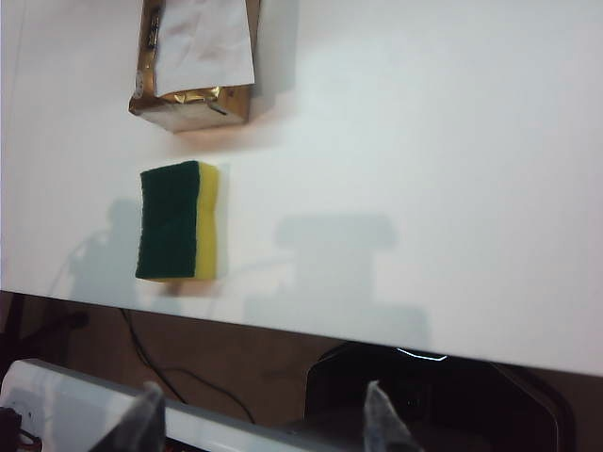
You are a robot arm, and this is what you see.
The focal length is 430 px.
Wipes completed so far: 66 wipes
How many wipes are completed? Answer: 66 wipes
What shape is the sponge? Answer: The sponge is a rectangular block.
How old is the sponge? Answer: The photo can't show how old the sponge is.
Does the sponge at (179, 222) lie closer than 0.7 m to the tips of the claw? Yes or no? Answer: Yes
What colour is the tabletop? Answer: White
